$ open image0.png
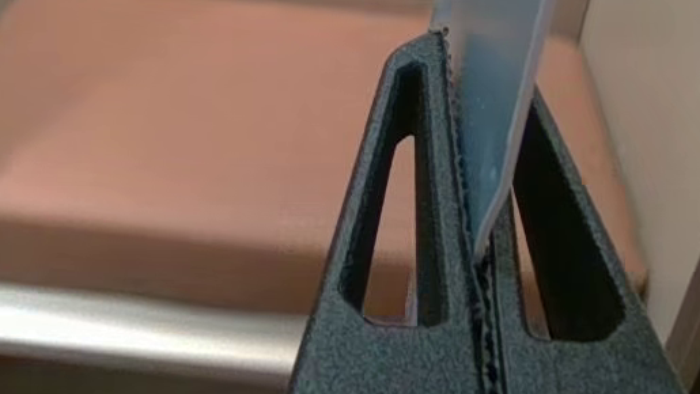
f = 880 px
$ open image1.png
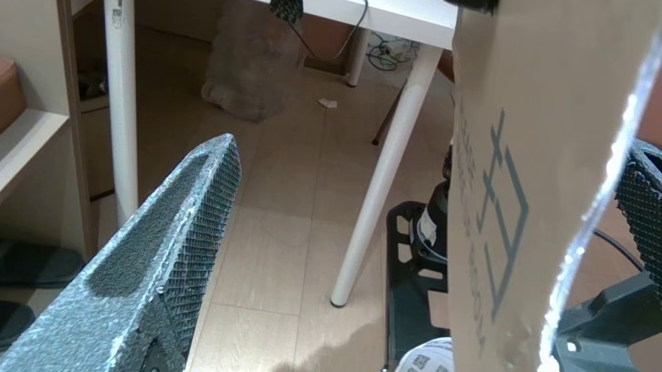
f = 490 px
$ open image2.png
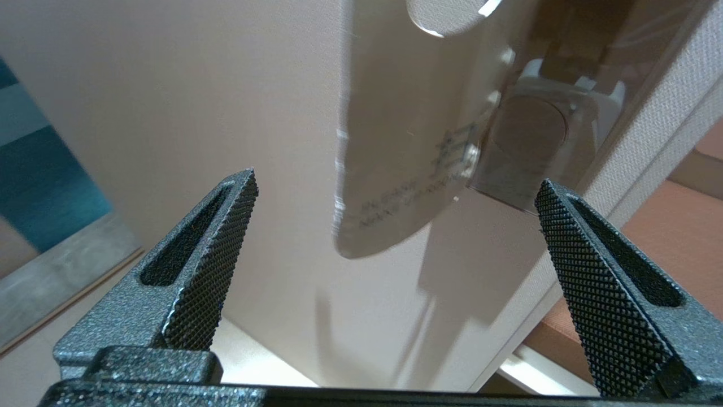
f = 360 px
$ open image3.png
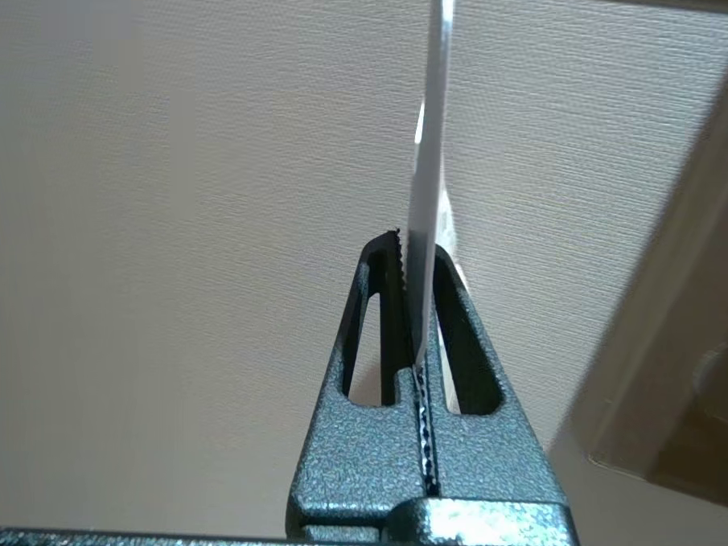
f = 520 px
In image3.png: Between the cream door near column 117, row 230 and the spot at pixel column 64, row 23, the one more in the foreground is the spot at pixel column 64, row 23.
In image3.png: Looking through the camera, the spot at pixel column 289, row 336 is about 209 millimeters away.
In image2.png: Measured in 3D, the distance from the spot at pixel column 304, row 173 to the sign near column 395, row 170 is 205 millimeters.
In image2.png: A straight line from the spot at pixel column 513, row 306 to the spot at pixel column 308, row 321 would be 395 millimeters long.
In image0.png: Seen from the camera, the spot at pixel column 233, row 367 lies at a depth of 765 millimeters.
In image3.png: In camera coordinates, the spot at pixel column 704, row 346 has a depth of 147 millimeters.
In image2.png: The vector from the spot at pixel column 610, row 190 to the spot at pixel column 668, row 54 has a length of 75 millimeters.
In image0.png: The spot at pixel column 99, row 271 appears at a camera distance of 776 millimeters.
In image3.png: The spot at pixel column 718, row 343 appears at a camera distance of 145 millimeters.
